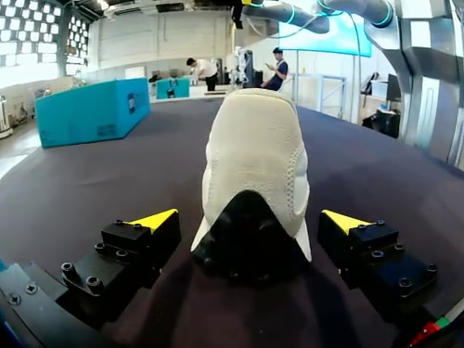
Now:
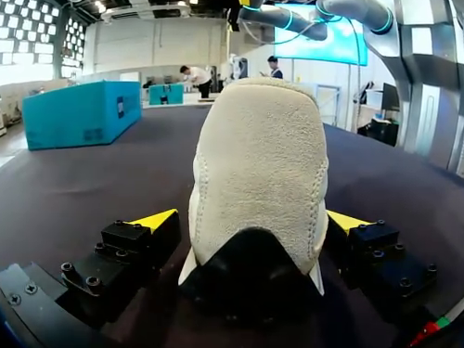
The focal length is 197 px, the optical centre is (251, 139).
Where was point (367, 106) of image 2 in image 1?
[372, 97]
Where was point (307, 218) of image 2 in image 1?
[284, 185]
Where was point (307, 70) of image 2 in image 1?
[312, 62]
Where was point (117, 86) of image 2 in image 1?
[127, 84]
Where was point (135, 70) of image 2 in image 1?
[140, 65]
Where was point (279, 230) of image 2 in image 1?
[265, 193]
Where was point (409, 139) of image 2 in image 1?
[410, 131]
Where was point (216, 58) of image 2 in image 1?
[222, 50]
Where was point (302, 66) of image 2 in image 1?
[307, 57]
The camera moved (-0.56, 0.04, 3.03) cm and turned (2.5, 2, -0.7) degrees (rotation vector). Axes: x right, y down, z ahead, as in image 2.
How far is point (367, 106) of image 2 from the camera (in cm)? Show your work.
Match in image 1: (372, 97)
Lens distortion: too large to triangulate
Estimated depth ≈ 267.8 cm
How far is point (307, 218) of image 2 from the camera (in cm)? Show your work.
Match in image 1: (284, 185)
Lens distortion: too large to triangulate
Estimated depth ≈ 5.6 cm
